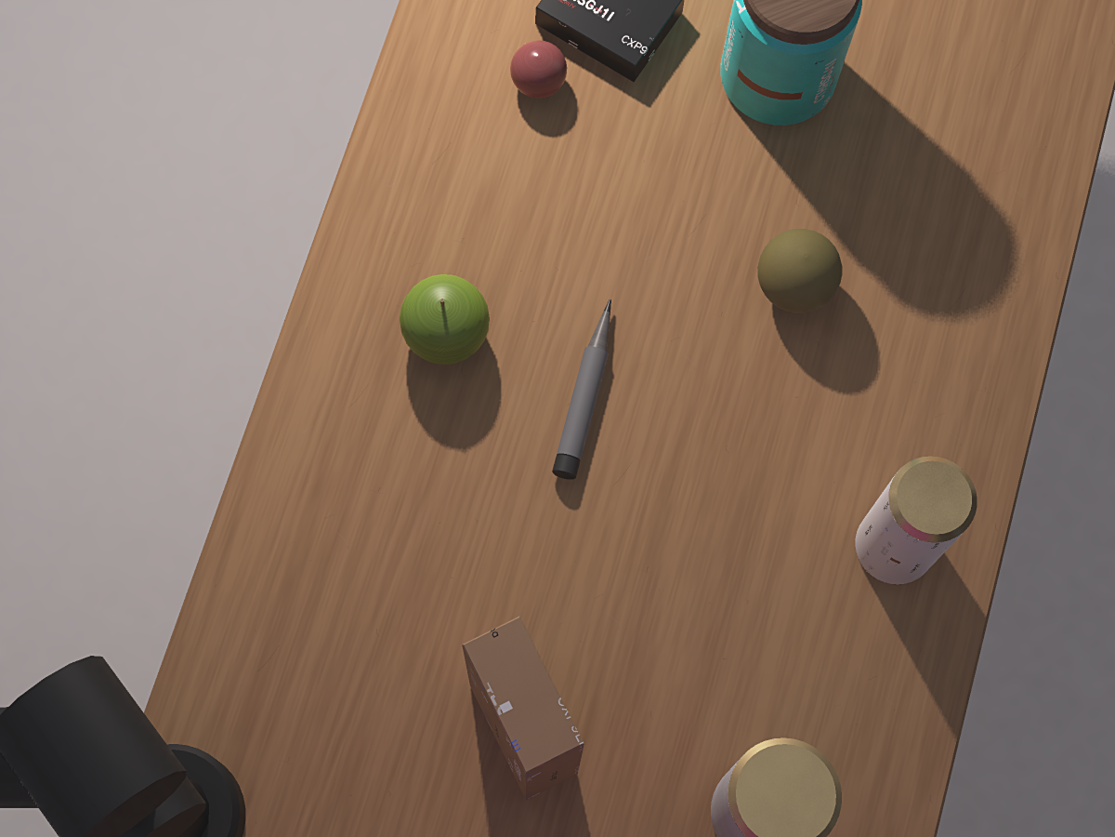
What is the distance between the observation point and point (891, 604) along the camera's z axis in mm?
1282

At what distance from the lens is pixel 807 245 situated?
129.2 cm

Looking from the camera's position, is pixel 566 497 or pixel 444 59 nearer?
pixel 566 497

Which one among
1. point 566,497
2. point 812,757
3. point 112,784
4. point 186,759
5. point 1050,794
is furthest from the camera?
point 1050,794

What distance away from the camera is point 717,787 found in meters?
1.224

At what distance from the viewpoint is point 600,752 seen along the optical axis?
1252mm

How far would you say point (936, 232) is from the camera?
1.356m

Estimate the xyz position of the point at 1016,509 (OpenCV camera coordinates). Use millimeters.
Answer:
(476, 94, 2023)

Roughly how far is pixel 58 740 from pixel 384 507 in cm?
40.3

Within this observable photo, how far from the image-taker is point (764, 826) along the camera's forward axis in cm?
112.1

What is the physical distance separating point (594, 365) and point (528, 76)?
209 millimetres

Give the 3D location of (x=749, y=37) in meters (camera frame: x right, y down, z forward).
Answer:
(0.126, -0.249, 1.278)

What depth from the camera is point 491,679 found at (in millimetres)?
1105

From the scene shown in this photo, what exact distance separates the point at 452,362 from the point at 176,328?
2.753 ft

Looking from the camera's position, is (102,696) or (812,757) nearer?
(102,696)

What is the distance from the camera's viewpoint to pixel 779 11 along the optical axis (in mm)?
1252

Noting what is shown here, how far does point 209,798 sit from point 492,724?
7.13 inches
